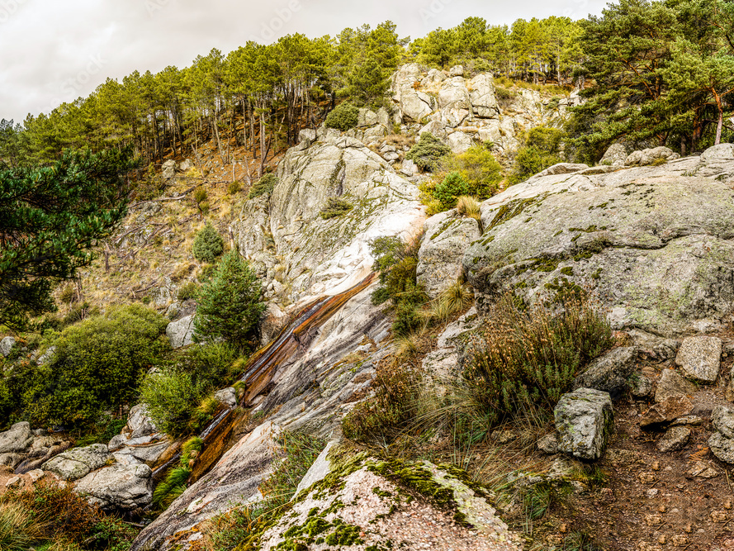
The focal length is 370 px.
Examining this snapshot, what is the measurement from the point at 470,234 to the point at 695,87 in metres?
11.2

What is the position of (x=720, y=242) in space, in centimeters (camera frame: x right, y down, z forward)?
(475, -45, 479)

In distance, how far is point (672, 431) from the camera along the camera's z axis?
117 inches

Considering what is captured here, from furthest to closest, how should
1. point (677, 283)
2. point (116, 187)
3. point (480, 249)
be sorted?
point (116, 187) → point (480, 249) → point (677, 283)

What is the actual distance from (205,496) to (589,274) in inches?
311

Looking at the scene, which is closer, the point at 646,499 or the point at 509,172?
the point at 646,499

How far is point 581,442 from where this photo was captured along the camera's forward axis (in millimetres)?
2928

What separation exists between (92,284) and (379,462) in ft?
146

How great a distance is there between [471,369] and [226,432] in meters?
9.91

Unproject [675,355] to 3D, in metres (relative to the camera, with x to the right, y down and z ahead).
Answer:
(3.23, 0.84, 3.74)

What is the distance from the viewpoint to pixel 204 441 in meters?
12.5

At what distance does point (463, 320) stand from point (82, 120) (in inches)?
2072

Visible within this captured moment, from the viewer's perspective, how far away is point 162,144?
49.8m

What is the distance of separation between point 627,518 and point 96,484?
15.2 metres

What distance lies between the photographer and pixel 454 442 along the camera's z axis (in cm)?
372

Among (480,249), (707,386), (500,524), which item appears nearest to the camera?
(500,524)

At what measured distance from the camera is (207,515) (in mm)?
6282

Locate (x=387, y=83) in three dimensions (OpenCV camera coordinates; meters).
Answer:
(2.16, -19.48, 37.47)

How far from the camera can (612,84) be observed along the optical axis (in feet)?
64.0

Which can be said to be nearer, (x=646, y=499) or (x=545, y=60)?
(x=646, y=499)

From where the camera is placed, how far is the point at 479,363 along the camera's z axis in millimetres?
4124

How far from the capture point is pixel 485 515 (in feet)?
8.32

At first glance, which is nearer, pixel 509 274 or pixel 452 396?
pixel 452 396
